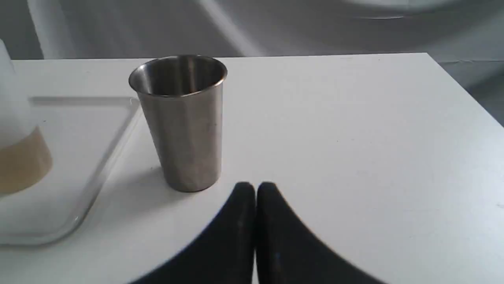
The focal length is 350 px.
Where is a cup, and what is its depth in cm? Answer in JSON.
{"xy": [183, 126], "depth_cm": 30.9}
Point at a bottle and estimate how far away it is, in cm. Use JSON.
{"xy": [16, 150], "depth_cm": 34.9}
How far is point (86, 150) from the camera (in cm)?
42.2
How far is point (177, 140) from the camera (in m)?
0.319
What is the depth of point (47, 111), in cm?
49.4
